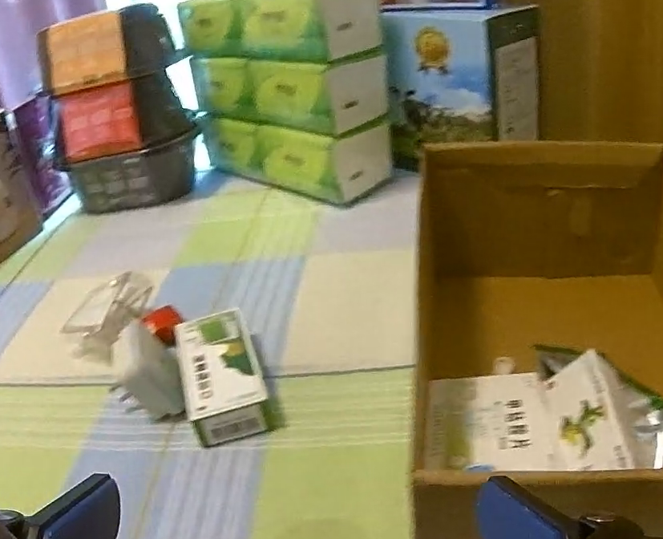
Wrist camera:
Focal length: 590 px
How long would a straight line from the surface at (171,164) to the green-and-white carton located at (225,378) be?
I'd say 40.0 cm.
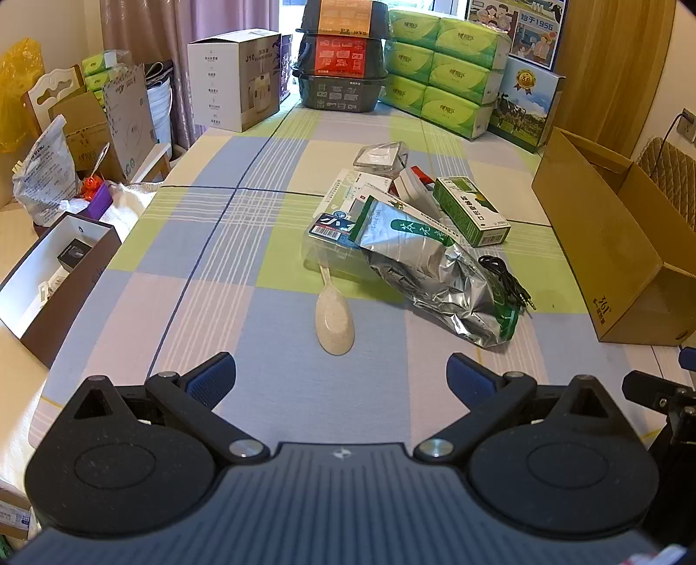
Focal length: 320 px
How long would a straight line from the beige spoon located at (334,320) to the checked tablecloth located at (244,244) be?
I'd say 15.1 cm.
